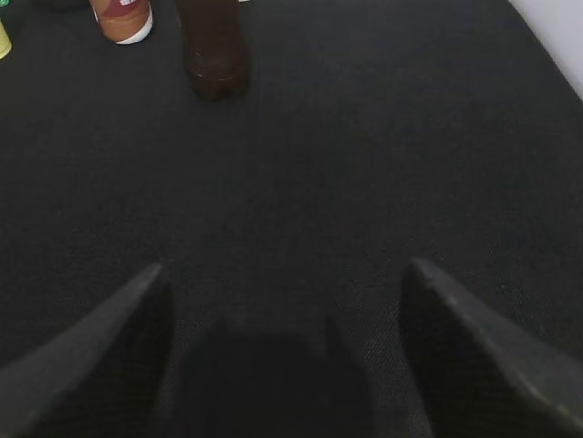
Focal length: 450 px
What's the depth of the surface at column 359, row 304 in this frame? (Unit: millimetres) 305 mm
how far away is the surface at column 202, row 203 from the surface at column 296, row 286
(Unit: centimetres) 10.0 cm
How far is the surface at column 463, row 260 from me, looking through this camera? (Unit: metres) 0.324 m
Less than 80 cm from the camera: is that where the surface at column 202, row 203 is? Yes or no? Yes
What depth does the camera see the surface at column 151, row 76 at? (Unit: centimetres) 42.4 cm
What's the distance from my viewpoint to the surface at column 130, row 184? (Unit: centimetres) 35.5 cm
